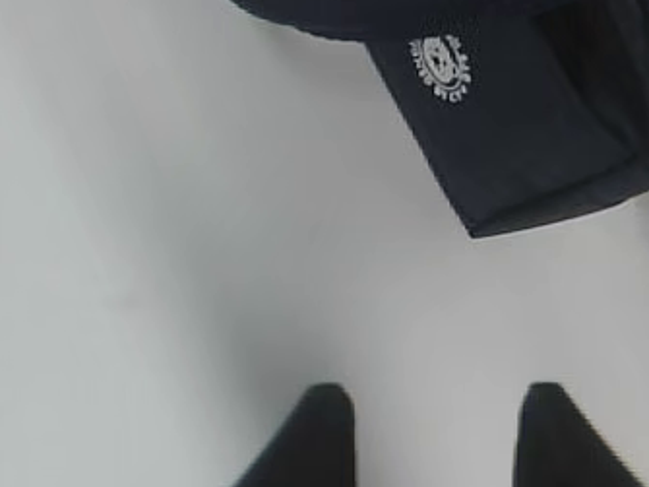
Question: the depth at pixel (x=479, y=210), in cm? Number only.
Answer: 39

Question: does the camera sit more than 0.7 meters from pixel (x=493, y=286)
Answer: no

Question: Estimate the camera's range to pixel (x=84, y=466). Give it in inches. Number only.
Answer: 15

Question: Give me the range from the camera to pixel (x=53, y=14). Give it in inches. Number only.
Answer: 16

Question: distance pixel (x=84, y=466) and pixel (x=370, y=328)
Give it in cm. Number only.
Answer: 12

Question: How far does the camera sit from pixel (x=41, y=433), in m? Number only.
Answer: 0.39

